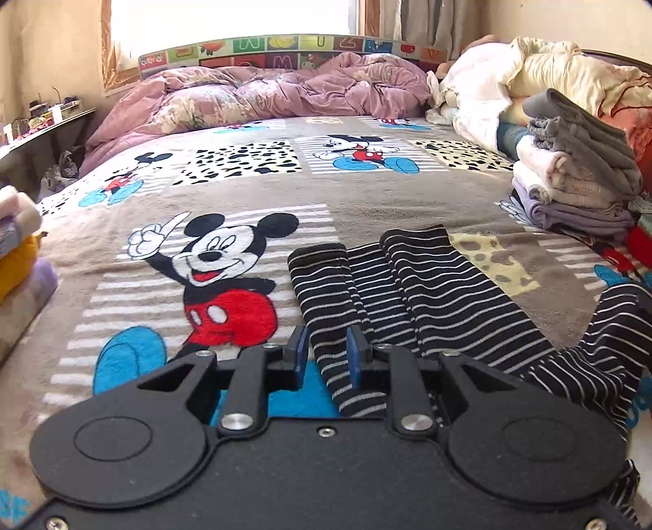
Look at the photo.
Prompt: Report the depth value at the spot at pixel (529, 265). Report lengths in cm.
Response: Close to 32.9 cm.

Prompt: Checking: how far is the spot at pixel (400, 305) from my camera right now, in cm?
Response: 26.4 cm from the camera.

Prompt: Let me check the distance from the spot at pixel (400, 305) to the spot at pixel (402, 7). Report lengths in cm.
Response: About 173.4 cm apart.

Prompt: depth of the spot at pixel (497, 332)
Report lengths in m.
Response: Depth: 0.217 m.

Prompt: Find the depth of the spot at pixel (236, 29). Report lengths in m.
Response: About 1.200 m.

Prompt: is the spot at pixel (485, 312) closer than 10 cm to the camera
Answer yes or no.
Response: no

